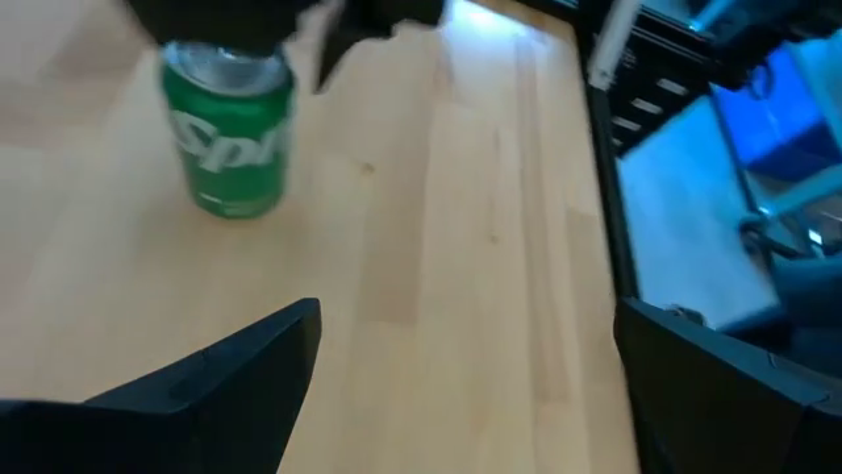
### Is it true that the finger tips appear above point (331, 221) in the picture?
No

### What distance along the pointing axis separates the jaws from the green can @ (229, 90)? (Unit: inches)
Approximately 4.6 inches

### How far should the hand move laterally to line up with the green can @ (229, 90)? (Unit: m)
0.104 metres to the left

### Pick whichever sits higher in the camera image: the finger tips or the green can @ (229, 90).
The green can @ (229, 90)

